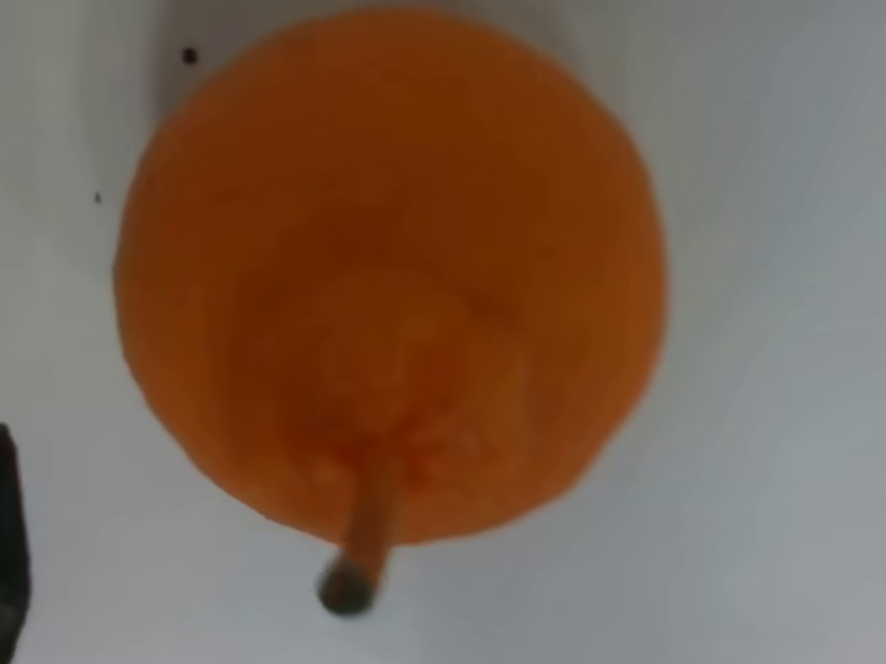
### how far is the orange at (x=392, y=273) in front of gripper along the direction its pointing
Roughly 2.9 cm

